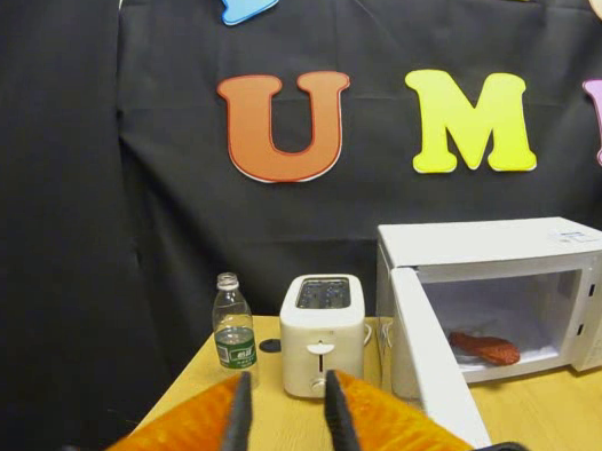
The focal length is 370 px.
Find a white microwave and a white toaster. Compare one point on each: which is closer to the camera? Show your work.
White microwave: pixel (511, 293), depth ≈ 61.3 cm
White toaster: pixel (321, 333), depth ≈ 45.7 cm
Depths: 45.7 < 61.3
Closer: white toaster
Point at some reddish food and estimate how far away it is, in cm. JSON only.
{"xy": [484, 349], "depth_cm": 48.2}
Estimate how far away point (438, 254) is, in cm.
45.3
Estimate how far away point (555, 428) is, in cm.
31.0
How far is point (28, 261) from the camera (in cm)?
58.8
